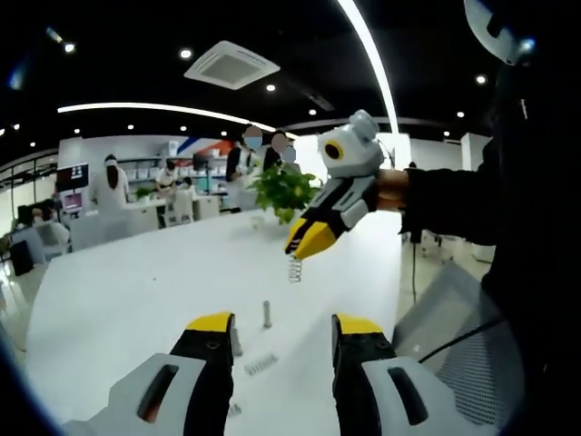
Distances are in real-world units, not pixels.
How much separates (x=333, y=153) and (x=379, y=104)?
461.6 centimetres

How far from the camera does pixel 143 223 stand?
2.277 m

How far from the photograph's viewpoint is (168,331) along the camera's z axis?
0.273 metres

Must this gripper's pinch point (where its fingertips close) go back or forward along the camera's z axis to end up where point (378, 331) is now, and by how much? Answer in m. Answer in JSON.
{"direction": "back", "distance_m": 0.039}

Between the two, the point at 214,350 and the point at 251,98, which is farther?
the point at 251,98

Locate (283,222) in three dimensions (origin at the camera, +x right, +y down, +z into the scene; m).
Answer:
(-0.022, -0.013, 0.902)

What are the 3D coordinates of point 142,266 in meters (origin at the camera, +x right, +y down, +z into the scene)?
(-0.518, 0.148, 0.526)

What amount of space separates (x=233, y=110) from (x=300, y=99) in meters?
1.692

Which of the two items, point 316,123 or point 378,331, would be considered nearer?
point 378,331

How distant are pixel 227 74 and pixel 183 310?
264.9 cm

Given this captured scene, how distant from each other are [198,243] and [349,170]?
2.474 feet

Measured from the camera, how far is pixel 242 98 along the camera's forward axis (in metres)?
3.544

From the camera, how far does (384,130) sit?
425.8 cm

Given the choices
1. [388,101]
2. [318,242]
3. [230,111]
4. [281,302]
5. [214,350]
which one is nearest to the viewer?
[214,350]

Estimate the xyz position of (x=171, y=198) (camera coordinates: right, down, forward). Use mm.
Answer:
(-1810, -408, 2562)

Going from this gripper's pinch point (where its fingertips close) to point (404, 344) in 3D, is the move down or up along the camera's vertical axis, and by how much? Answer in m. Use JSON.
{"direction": "down", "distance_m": 0.152}

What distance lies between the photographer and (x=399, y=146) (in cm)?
421.2

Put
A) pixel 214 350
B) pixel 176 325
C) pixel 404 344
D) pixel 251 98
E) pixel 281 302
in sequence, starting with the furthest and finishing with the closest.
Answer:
pixel 251 98, pixel 281 302, pixel 176 325, pixel 404 344, pixel 214 350

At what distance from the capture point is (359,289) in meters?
0.451

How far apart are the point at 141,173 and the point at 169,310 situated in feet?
18.105

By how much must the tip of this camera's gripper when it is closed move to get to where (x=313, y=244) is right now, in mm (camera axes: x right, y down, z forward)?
(23, -37, 88)

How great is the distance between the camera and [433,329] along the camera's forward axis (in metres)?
0.203

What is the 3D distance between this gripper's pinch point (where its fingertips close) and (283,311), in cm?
29.0

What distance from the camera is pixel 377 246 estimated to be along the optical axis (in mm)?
767

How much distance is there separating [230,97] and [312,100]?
185.2 centimetres

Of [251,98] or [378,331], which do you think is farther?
[251,98]

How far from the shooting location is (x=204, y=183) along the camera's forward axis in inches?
164.23
